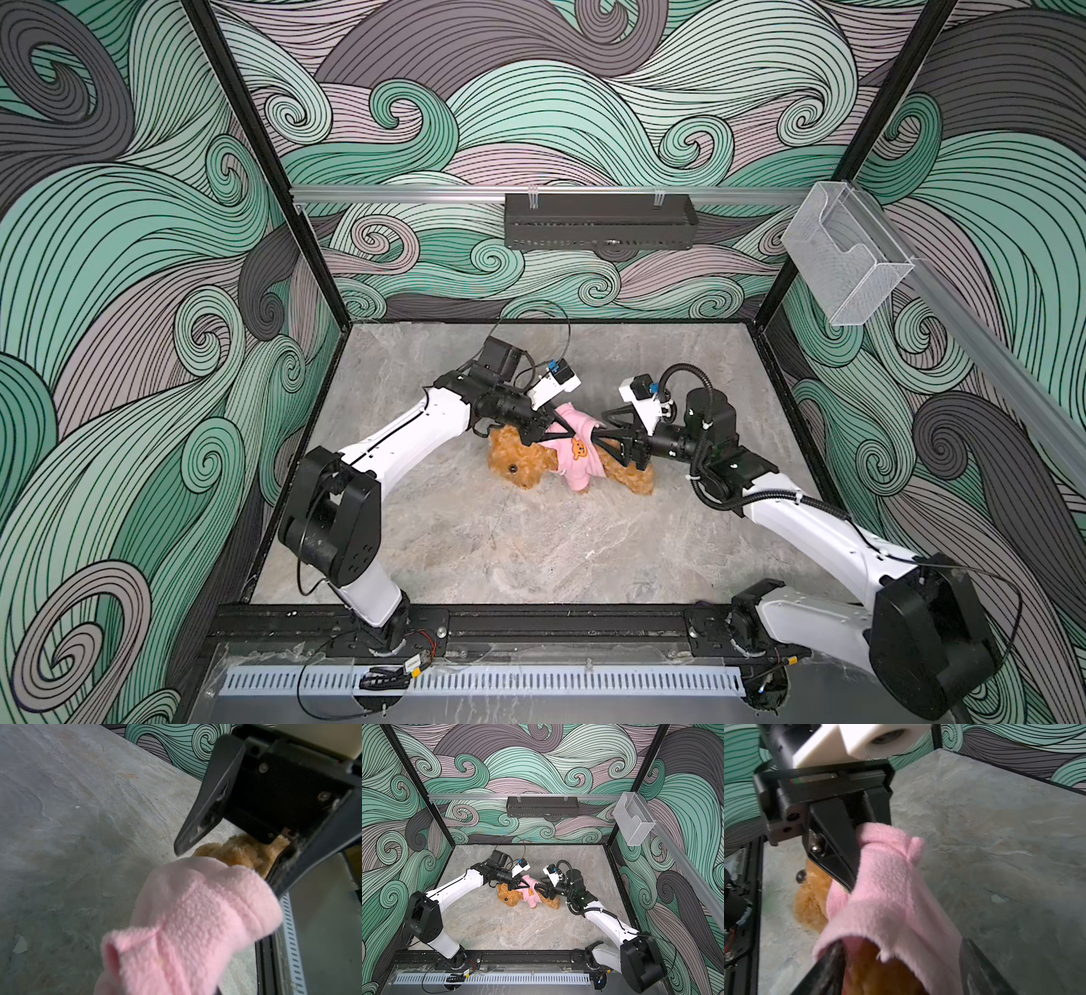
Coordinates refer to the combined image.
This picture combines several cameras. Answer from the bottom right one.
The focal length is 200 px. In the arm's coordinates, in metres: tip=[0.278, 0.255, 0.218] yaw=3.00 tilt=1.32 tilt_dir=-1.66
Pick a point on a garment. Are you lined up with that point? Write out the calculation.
Garment: at (886, 893)
Where the gripper would land if it went straight down: (898, 950)
Gap right in the picture ≈ -0.002 m
Gap up in the picture ≈ 0.018 m
Picture right, in the arm's axes = (cos(yaw), sin(yaw)) = (cos(3.00), sin(3.00)) = (-0.990, 0.141)
Picture up, in the arm's axes = (-sin(yaw), cos(yaw)) = (-0.141, -0.990)
Move = gap right × picture right + gap up × picture up = -0.002 × (-0.990, 0.141) + 0.018 × (-0.141, -0.990) = (-0.001, -0.018) m
Goal = tip + move = (0.278, 0.255) + (-0.001, -0.018) = (0.277, 0.237) m
Length of the move = √((-0.001)² + (-0.018)²) = 0.018 m
Lined up (within 0.02 m)? 0.018 < 0.02, so yes
